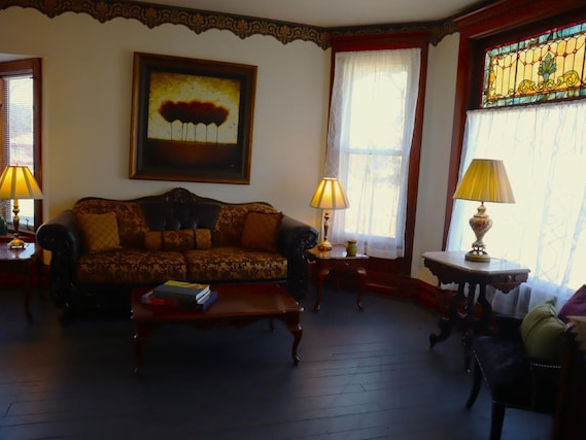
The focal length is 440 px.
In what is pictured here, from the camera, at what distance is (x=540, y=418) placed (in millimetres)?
2496

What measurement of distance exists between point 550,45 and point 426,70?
128 centimetres

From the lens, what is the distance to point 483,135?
3846mm

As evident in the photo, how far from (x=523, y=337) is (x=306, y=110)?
129 inches

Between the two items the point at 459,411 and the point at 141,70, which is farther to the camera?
the point at 141,70

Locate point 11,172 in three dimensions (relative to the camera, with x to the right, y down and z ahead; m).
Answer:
(-2.38, -0.40, 3.70)

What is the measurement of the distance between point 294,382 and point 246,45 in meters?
3.45

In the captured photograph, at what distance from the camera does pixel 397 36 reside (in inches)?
178

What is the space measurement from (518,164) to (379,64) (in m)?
1.82

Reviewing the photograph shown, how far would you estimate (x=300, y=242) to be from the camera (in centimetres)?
400

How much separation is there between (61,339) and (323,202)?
2.55 metres

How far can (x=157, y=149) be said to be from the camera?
177 inches

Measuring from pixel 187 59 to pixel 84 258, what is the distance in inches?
86.8

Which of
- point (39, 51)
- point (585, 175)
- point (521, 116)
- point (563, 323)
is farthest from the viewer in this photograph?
point (39, 51)

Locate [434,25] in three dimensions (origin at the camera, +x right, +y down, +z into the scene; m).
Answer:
(1.40, -1.94, 4.41)

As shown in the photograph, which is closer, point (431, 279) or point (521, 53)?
point (521, 53)

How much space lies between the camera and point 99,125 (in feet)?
14.3

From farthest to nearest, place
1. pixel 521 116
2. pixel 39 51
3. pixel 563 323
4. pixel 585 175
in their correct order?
1. pixel 39 51
2. pixel 521 116
3. pixel 585 175
4. pixel 563 323

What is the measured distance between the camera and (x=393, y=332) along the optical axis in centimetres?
369

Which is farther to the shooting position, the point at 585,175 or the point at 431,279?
the point at 431,279

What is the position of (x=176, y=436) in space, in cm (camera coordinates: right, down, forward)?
(-57, 105, 214)

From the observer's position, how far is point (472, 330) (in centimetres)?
313

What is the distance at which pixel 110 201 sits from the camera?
4348mm
